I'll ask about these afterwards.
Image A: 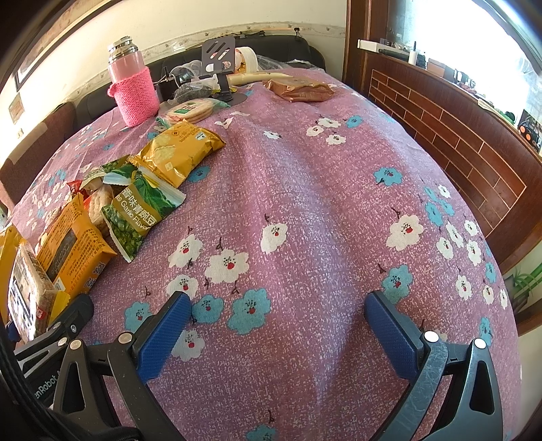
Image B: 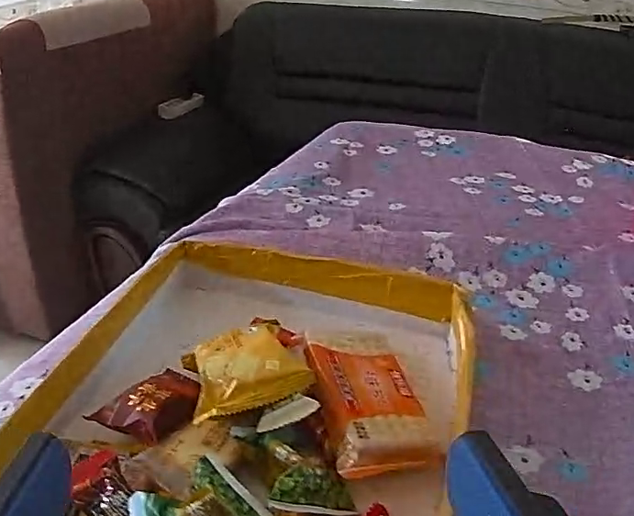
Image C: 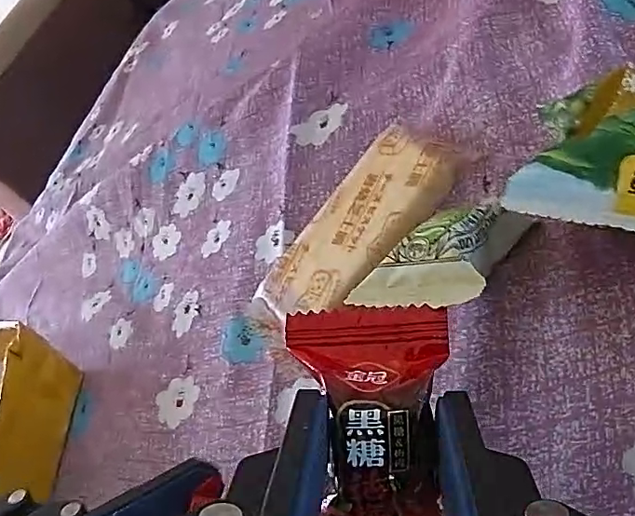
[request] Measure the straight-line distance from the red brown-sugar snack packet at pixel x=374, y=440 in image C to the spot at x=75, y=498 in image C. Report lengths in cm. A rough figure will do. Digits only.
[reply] 20
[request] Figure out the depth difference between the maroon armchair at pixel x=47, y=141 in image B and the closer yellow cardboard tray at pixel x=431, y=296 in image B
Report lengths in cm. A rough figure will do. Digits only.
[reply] 90
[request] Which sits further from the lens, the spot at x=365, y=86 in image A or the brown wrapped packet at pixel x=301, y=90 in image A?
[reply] spot at x=365, y=86 in image A
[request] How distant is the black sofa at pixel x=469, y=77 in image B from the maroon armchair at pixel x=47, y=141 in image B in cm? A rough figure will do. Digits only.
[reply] 115
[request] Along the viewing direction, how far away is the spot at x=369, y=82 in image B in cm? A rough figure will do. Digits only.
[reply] 160
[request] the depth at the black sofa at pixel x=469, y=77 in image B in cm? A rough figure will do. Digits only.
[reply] 151
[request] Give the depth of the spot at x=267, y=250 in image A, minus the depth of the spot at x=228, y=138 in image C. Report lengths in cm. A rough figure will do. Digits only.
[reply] -16
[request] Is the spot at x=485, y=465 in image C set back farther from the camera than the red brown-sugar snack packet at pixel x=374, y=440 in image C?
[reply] no
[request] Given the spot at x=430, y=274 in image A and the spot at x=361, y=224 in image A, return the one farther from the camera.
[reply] spot at x=361, y=224 in image A
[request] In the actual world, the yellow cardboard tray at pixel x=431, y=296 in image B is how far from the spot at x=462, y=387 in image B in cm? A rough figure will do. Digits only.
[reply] 10
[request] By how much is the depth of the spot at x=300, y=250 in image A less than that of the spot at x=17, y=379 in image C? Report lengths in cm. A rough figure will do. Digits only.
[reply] 14
